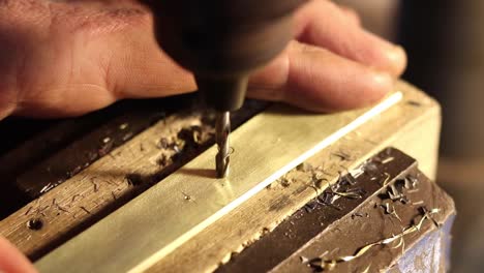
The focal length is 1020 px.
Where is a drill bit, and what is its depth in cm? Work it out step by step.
Position in the image: (222, 143)
Edges: (221, 177), (223, 112)
Apparent size = √((223 − 221)² + (177 − 112)²) = 65 px
True size ≈ 2.3 cm
Depth = focal length × true size ÷ apparent size = 1020 × 2.3 ÷ 65 = 36.1 cm
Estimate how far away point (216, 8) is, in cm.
27.8
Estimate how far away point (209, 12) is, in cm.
28.0
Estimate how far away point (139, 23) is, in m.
0.387
